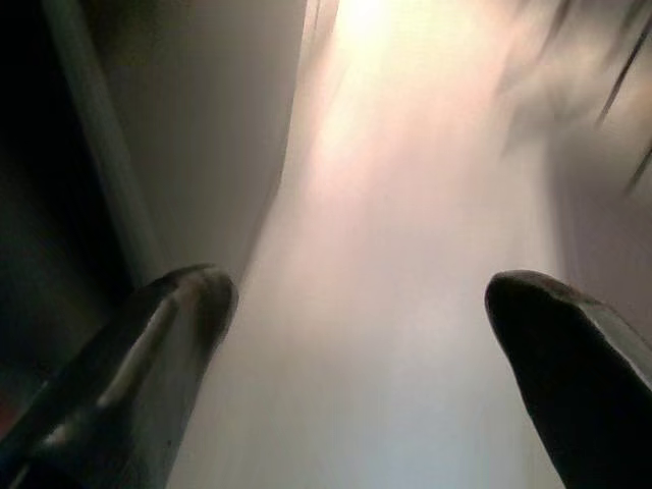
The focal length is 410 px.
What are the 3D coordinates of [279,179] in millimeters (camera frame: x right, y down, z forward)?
(-102, -132, 897)

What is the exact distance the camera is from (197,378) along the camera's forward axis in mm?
85

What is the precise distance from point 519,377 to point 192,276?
7.3 cm

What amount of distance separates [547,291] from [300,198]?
82.1 cm

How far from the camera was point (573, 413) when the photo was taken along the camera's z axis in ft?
0.232

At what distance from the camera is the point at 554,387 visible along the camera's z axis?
7.7cm

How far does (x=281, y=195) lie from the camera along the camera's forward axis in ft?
2.911

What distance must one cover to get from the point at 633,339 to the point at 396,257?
80.5cm

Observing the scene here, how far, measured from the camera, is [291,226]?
2.819 feet

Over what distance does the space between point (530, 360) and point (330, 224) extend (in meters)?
0.793

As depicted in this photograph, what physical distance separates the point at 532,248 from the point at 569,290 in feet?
3.092

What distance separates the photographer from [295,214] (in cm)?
87.2

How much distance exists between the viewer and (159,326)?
6.9cm

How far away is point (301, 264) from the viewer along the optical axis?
82.8cm

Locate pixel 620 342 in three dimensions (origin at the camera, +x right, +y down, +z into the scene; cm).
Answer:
(4.7, 1.6, 6.5)

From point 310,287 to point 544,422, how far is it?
0.739 m

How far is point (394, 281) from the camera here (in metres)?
0.841

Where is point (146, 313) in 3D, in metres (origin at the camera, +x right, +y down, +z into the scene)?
(-0.031, 0.012, 0.070)
